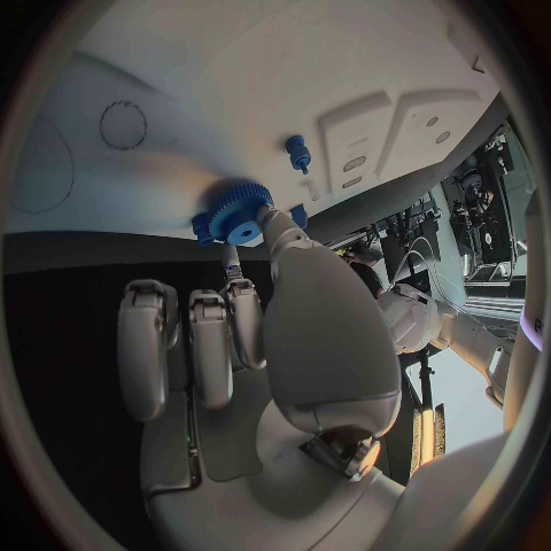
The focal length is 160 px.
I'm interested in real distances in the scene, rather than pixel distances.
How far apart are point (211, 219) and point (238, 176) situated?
1.40 inches

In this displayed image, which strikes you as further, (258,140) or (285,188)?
(285,188)

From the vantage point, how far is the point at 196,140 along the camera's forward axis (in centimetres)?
6.6

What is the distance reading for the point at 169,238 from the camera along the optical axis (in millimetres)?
151

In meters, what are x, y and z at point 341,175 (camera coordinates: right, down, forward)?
(0.070, -0.080, 0.133)

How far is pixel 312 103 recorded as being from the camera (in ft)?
0.22

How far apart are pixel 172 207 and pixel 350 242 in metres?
1.65

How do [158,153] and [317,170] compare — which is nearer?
[158,153]

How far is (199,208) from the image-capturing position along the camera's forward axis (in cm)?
12.3

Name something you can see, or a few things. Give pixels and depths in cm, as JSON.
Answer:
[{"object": "small blue peg", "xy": [299, 153], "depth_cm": 8.8}]

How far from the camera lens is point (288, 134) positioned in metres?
0.09

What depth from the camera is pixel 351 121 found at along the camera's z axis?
0.07 metres

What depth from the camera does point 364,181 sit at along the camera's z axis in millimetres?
162

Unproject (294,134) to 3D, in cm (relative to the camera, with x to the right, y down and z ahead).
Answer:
(1.5, -7.4, 8.6)

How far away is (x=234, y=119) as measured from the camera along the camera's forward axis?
6.5 centimetres

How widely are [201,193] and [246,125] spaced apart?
5.7 centimetres

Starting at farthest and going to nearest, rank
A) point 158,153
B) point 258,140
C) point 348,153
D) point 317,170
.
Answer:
point 317,170
point 348,153
point 258,140
point 158,153

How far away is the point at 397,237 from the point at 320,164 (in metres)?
0.76
